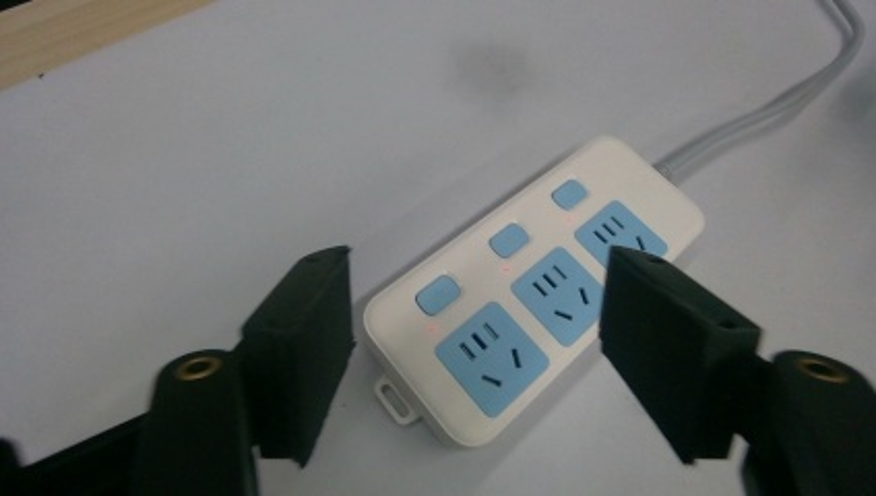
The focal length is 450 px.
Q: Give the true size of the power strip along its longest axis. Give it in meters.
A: Roughly 0.175 m.
